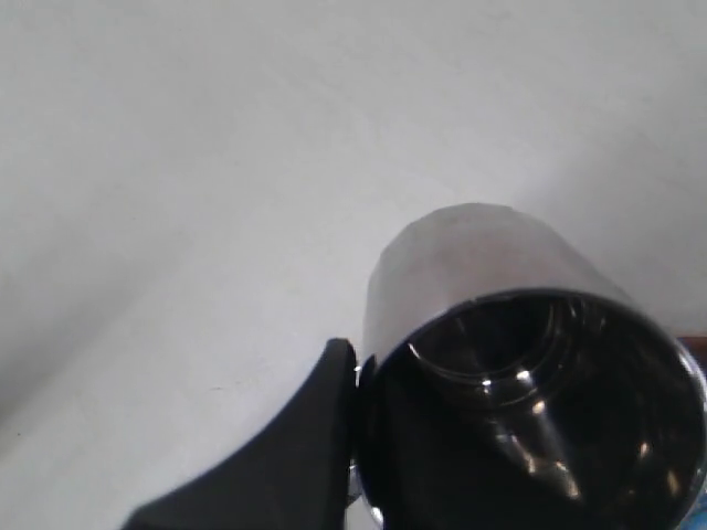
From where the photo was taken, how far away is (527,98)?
25.2 centimetres

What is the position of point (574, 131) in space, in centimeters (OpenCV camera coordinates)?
(10.0, -5.1, 24.7)

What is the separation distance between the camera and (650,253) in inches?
9.29

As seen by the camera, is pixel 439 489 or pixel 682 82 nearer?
pixel 439 489

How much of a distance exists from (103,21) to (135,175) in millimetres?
89

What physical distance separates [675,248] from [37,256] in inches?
12.33

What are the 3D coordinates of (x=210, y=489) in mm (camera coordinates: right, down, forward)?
(-16, 27, 61)

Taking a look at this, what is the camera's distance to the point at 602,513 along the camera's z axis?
12.1cm

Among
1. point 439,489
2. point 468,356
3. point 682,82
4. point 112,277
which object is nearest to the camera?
point 439,489

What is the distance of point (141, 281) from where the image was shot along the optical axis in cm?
28.2

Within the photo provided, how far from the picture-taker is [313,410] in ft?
0.278

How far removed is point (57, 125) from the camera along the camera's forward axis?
300 mm

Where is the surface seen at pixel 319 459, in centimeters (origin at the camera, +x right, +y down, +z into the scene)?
(-0.4, 2.8, 7.0)

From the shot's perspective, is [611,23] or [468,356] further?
[611,23]

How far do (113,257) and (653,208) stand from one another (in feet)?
0.855

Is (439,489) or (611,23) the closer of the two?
(439,489)

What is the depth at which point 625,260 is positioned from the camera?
23.8cm

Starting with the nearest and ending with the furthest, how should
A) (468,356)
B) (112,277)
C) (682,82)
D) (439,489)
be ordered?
(439,489), (468,356), (682,82), (112,277)

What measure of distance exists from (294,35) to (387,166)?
0.084 m

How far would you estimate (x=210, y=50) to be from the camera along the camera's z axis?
28.6cm

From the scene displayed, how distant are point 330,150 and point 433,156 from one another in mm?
50

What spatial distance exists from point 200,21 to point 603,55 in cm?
20.0

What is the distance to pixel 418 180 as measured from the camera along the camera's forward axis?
0.259 m
